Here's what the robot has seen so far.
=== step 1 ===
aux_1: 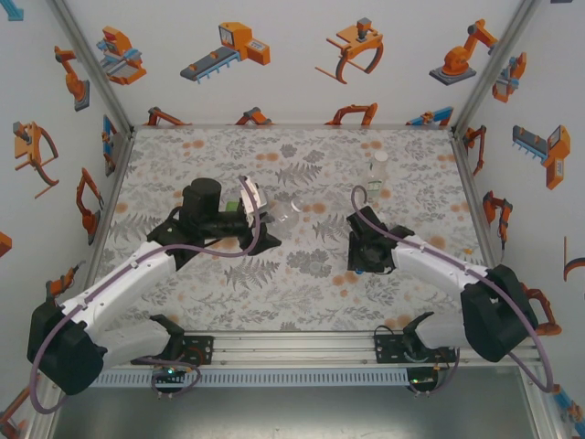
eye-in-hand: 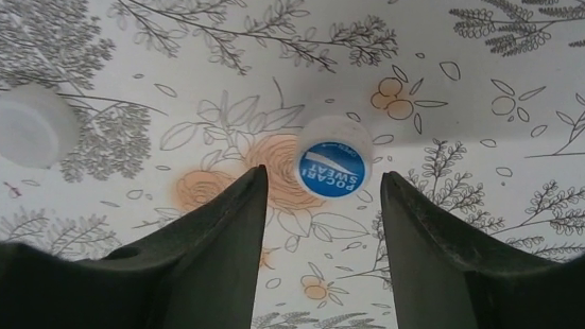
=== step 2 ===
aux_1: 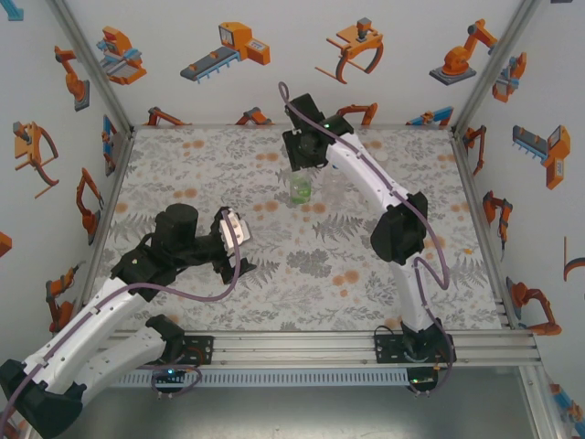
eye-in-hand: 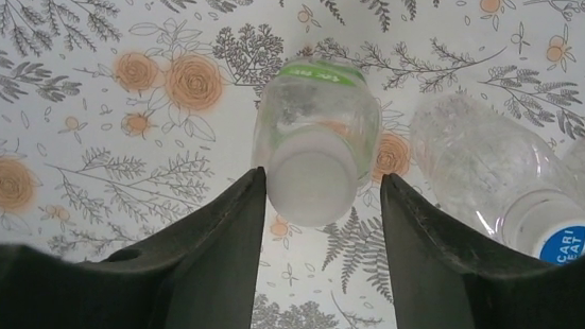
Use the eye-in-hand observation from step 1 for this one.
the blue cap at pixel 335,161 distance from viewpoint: 15.1 cm
